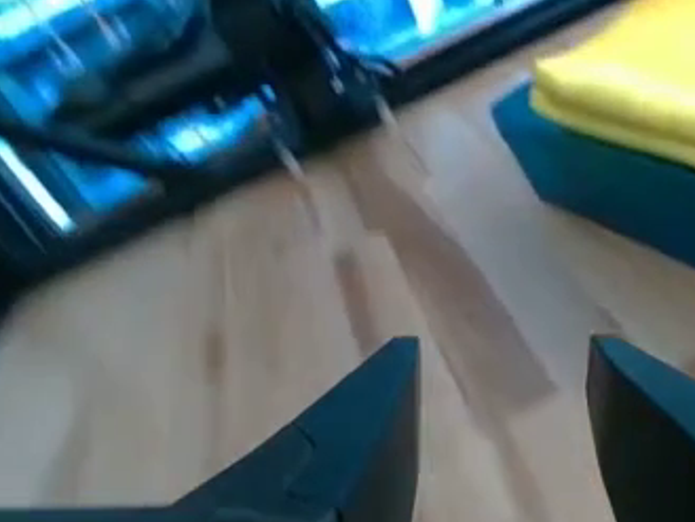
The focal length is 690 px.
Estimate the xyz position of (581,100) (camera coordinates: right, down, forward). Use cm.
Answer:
(12.3, -8.4, 34.2)

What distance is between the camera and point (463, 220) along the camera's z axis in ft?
1.541

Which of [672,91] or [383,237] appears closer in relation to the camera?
[672,91]

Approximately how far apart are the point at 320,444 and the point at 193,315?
0.479 m

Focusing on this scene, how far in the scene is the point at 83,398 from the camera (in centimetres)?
51.1

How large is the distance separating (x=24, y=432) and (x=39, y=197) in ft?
1.004

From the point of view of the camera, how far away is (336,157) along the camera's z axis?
2.192 ft

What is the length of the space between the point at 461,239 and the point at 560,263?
0.278ft

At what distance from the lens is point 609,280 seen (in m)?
0.353

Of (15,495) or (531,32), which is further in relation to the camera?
(531,32)

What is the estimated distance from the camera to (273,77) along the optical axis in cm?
68.6

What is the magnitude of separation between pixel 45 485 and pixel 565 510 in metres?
0.323

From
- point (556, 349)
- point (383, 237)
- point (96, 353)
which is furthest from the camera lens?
point (96, 353)

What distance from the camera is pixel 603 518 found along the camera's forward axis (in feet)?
0.819

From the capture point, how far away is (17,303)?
2.378 ft

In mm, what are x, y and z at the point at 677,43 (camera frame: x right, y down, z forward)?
(179, -118, 347)

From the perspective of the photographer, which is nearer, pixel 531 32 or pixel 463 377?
pixel 463 377

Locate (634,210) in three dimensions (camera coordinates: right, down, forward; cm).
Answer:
(15.3, -2.7, 34.5)

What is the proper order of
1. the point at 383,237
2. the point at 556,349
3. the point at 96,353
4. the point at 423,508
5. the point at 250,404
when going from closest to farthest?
the point at 423,508
the point at 556,349
the point at 250,404
the point at 383,237
the point at 96,353

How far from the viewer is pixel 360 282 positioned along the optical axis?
468 mm

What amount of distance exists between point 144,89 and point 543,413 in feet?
2.784

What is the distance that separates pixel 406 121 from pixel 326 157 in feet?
0.282

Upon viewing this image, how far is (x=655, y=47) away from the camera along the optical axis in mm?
351
